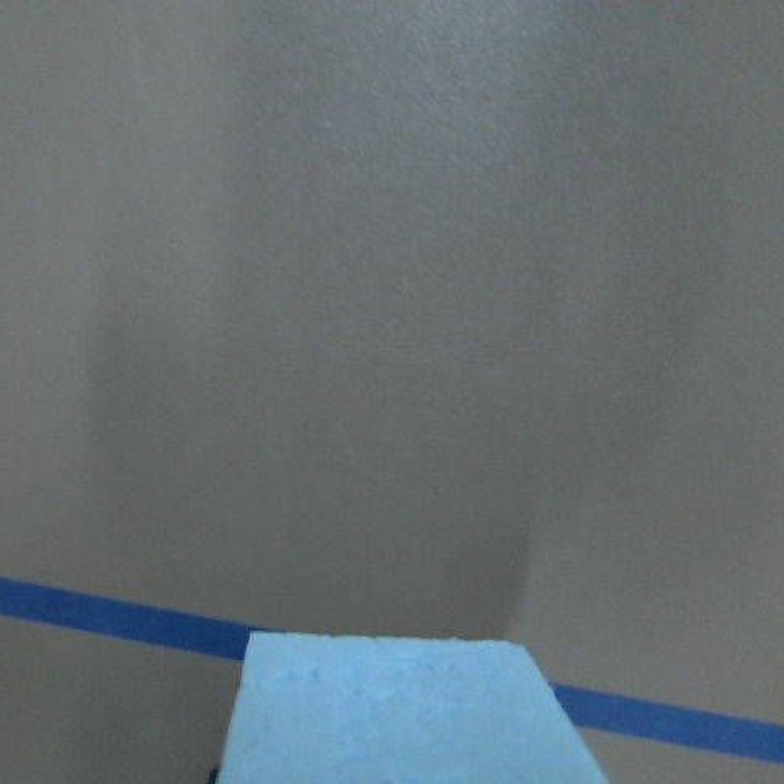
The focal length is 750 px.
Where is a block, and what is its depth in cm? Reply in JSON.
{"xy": [332, 709], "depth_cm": 11.6}
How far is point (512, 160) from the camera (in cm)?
18.4
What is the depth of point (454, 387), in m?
0.19
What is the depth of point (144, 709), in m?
0.20
